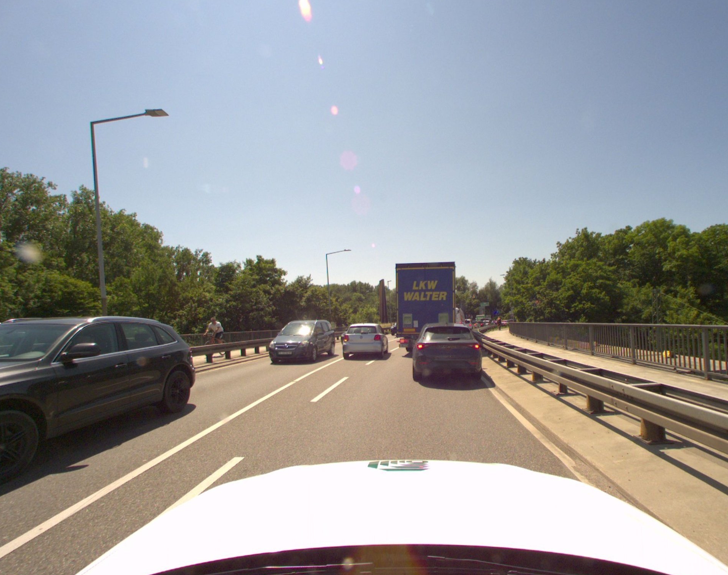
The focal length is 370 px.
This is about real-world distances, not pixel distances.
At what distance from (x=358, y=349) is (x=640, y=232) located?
6511 cm

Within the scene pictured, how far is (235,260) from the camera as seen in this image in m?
39.3

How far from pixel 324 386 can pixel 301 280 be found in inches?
1314

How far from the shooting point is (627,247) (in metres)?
63.9

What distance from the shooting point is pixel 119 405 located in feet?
17.2

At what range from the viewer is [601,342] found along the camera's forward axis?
33.4 ft

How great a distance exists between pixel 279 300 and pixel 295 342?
2270 centimetres

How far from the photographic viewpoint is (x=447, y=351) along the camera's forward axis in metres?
8.42

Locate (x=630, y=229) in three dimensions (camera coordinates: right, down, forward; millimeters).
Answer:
(48245, -10324, 64648)

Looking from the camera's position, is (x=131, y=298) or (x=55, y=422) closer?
(x=55, y=422)

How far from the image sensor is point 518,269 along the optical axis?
61.1m

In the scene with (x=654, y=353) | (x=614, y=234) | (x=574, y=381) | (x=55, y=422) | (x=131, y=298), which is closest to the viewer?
(x=55, y=422)

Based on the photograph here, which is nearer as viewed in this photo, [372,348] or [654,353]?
[654,353]

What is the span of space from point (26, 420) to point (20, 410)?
13cm

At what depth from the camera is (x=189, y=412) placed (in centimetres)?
647

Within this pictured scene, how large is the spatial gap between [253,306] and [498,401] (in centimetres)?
3177

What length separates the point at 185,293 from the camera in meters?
45.9

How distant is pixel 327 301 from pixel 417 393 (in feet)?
109

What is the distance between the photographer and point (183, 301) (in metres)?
45.7

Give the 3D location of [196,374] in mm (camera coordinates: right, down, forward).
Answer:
(-3137, 1636, 7114)

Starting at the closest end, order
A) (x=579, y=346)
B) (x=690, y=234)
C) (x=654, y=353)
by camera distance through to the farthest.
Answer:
1. (x=654, y=353)
2. (x=579, y=346)
3. (x=690, y=234)

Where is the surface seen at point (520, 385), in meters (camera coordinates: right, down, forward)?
(3.26, 2.02, 7.34)

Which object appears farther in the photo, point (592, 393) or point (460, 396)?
point (460, 396)
